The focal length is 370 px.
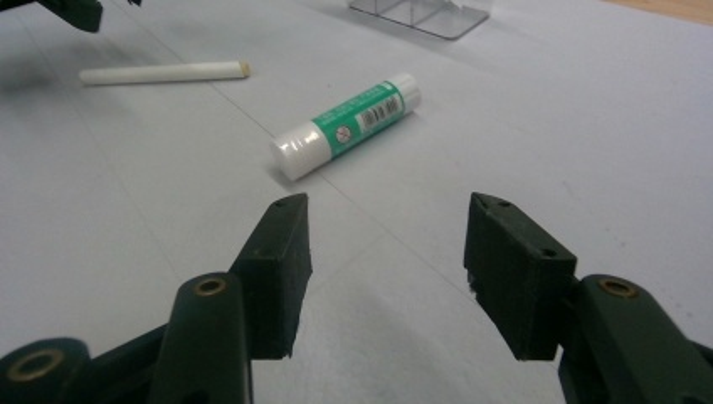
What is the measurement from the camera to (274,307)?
0.074m

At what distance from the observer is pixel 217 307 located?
0.063m

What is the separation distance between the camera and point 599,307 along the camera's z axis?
0.062 meters

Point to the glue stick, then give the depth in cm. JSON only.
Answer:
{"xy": [347, 125], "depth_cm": 20.6}

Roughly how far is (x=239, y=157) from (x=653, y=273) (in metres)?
0.223

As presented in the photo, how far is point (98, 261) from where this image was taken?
19.0 centimetres

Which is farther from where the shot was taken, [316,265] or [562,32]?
[562,32]

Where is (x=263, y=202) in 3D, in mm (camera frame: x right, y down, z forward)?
(-51, 0, 204)

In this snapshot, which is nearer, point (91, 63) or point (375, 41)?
point (375, 41)

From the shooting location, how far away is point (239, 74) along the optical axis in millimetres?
288

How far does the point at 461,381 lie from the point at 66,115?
33.2 cm

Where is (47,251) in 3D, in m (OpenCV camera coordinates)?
(-0.168, 0.027, 0.198)

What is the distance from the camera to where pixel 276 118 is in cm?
25.2

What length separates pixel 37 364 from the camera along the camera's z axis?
0.054 meters

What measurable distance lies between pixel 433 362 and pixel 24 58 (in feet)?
1.492

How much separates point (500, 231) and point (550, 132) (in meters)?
0.164

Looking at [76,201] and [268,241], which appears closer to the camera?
[268,241]

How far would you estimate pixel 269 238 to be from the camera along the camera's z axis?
0.264ft
